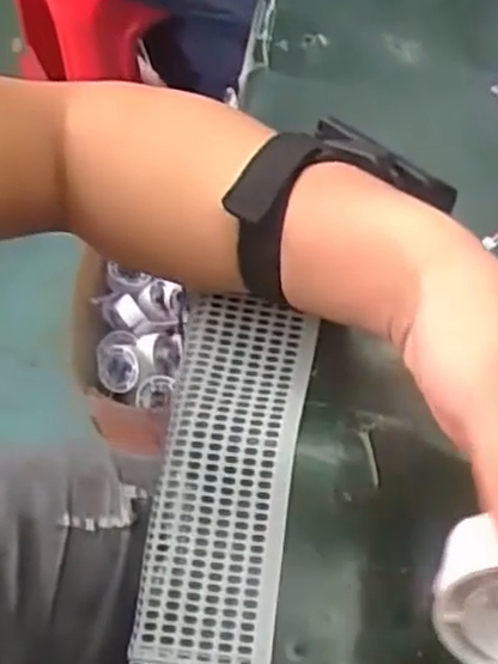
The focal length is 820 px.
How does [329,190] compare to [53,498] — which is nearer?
[329,190]

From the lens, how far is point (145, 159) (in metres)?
0.366

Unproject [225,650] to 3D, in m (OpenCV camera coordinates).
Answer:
(-0.009, 0.128, 0.328)

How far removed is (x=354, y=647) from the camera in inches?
12.97

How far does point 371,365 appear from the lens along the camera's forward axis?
377 millimetres

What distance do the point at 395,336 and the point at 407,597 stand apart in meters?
0.111

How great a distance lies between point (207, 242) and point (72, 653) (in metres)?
0.308

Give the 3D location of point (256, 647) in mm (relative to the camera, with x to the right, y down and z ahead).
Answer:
(3, 127, 328)

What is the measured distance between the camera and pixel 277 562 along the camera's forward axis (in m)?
0.344

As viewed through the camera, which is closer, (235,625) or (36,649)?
(235,625)

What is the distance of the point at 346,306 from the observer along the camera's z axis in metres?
0.325

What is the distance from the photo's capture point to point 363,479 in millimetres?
350

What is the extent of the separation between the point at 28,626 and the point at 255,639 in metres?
0.235

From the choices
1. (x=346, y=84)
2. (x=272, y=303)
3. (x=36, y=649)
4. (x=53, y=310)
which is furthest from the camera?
(x=53, y=310)

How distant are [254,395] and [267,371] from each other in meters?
0.012

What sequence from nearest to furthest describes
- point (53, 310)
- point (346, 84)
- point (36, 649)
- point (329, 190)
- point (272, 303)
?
1. point (329, 190)
2. point (272, 303)
3. point (346, 84)
4. point (36, 649)
5. point (53, 310)

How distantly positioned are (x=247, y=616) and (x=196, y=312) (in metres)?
0.138

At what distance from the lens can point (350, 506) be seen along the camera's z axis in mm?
345

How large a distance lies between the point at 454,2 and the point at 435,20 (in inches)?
0.67

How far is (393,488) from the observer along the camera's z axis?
34.5 cm

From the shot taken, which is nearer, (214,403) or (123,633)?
(214,403)

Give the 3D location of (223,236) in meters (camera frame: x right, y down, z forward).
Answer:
(-0.011, -0.041, 0.350)

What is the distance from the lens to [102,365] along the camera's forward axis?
3.252 feet
